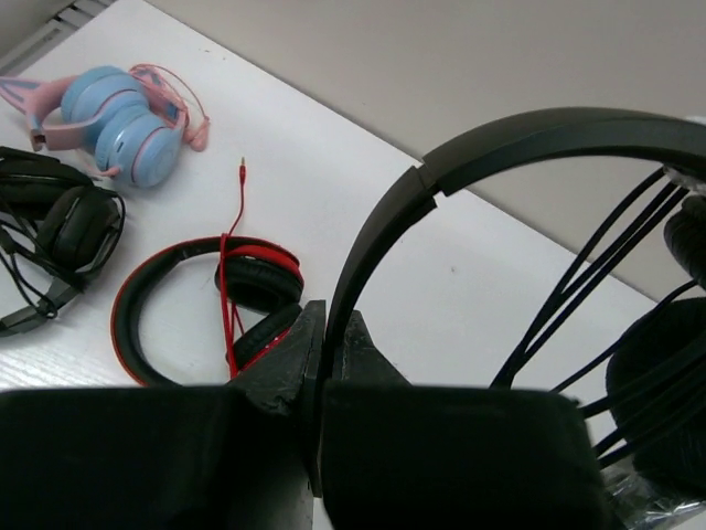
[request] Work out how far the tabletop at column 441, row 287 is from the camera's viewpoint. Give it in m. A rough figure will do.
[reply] About 0.57 metres.
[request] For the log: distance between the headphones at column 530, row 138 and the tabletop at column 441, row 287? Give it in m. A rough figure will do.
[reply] About 0.50 metres.
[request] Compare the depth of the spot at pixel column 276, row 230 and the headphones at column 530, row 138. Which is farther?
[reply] The spot at pixel column 276, row 230.
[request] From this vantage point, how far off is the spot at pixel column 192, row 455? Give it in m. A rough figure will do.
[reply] About 0.03 metres.
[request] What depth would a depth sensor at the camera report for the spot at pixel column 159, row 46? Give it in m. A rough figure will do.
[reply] About 0.57 metres.
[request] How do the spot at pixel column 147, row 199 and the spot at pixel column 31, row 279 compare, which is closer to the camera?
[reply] The spot at pixel column 31, row 279.
